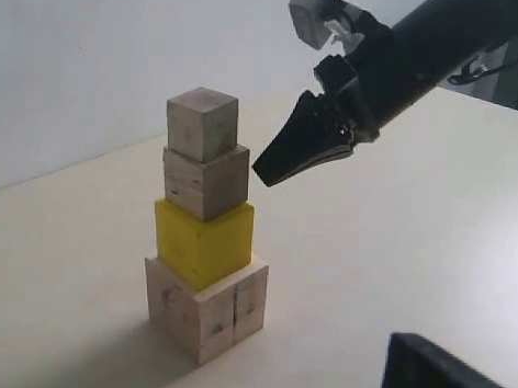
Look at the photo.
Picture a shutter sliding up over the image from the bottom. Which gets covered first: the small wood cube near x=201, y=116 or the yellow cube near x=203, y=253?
the yellow cube
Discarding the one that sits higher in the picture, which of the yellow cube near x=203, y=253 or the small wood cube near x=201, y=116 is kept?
the yellow cube
